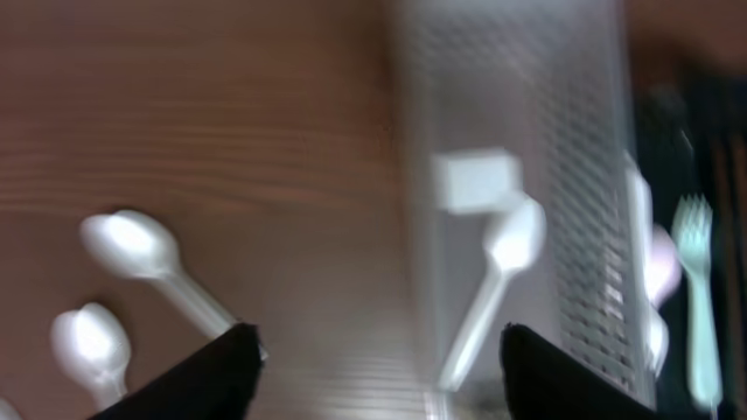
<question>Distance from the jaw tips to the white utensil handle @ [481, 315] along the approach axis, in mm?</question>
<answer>around 172 millimeters</answer>
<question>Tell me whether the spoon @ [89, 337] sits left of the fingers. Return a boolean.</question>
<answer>true</answer>
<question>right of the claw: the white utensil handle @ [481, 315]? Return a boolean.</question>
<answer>true</answer>
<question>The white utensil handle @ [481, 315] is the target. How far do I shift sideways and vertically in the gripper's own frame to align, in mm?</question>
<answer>right: 87 millimeters; down: 143 millimeters</answer>
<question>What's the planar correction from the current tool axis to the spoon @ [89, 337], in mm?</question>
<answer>left: 238 millimeters; down: 160 millimeters</answer>
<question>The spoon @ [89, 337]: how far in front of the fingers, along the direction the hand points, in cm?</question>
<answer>around 16.2 centimeters</answer>
